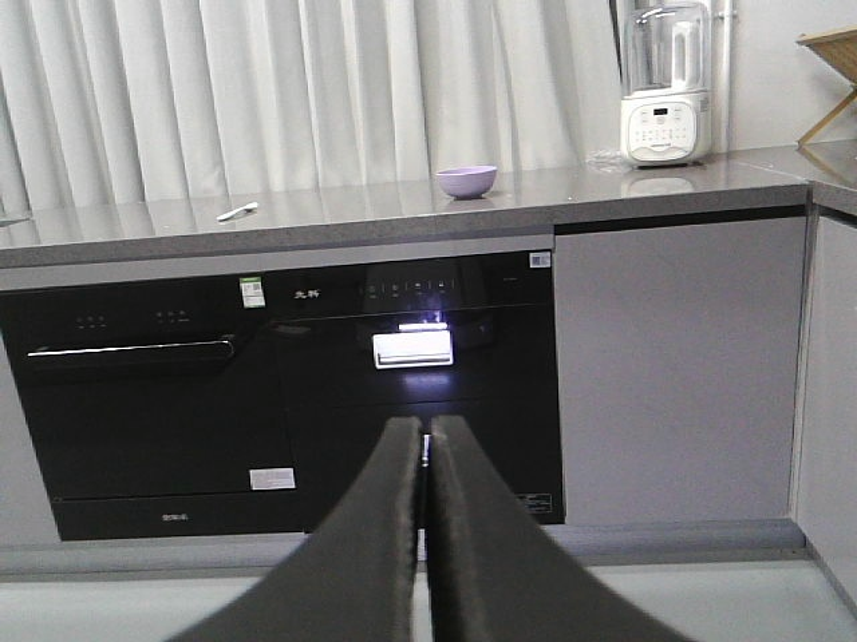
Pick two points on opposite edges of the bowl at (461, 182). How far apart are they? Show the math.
Actual size ~ 11.2 cm
Edge pixels: (439, 182), (493, 182)
Size in pixels = 493 - 439 = 54 px
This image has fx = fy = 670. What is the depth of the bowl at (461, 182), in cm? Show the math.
Distance = focal length * actual size / size in pixels = 670 * 11.2 / 54 = 139.0 cm
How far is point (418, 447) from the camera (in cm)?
10.4
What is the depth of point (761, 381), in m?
1.322
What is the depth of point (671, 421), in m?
1.366
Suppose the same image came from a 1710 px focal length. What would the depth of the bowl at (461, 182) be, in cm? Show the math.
Distance = focal length * actual size / size in pixels = 1710 * 11.2 / 54 = 354.7 cm
